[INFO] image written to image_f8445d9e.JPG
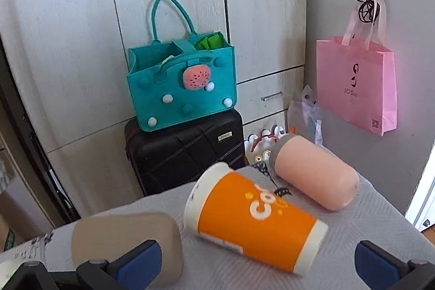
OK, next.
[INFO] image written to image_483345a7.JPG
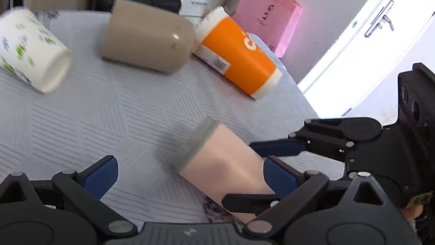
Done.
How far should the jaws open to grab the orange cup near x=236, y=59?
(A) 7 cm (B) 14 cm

(A) 7 cm

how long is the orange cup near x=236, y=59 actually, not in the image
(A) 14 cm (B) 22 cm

(A) 14 cm

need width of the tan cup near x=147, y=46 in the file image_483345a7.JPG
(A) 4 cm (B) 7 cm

(B) 7 cm

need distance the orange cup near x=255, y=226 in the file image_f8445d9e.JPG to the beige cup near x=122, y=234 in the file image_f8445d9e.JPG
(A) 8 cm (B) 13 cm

(B) 13 cm

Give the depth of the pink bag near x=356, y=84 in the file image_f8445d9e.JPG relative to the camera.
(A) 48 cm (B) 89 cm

(B) 89 cm

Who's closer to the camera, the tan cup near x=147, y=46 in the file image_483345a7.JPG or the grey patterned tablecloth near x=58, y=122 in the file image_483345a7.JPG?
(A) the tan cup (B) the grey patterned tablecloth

(B) the grey patterned tablecloth

